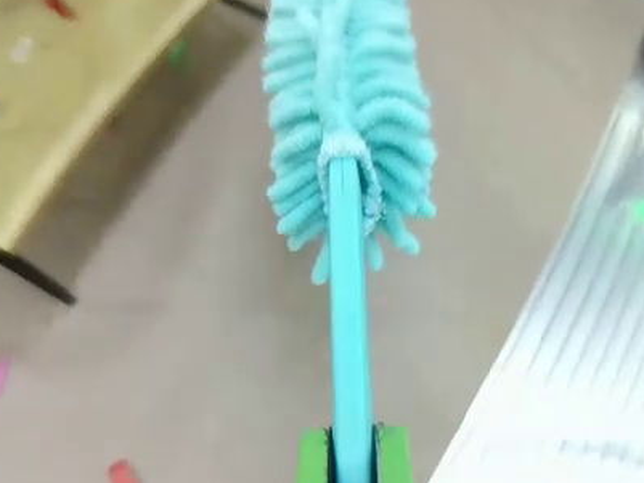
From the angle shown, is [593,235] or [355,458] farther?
[593,235]

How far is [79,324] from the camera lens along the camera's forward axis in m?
0.550

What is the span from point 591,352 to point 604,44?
41.5 cm

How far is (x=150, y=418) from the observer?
0.524m

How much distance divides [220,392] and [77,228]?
0.232 m

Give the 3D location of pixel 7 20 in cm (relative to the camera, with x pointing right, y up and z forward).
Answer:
(-29.9, 21.9, 47.7)

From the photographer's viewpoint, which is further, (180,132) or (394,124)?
(180,132)

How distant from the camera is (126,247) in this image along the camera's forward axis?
0.577 meters

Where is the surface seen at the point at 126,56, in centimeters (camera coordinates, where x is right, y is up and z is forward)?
(-16.5, 15.9, 46.2)

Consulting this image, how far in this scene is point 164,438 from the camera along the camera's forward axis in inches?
20.43

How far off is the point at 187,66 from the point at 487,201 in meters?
0.372

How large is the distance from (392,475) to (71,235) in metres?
0.541

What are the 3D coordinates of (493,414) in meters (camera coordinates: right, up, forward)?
(0.213, -0.210, 0.676)

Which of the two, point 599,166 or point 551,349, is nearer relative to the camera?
point 551,349

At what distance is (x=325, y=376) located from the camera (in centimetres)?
54.4

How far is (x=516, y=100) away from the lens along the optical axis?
2.150 ft

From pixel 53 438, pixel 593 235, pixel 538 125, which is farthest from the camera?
pixel 593 235

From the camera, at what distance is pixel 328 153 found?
183 mm

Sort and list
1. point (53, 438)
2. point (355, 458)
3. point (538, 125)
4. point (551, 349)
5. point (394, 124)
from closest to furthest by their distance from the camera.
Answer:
point (355, 458) < point (394, 124) < point (53, 438) < point (538, 125) < point (551, 349)

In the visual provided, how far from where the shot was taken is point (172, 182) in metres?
0.602

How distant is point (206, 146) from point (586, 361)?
1.783ft

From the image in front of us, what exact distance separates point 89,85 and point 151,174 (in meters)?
0.164

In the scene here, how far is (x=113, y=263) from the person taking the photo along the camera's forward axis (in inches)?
22.49
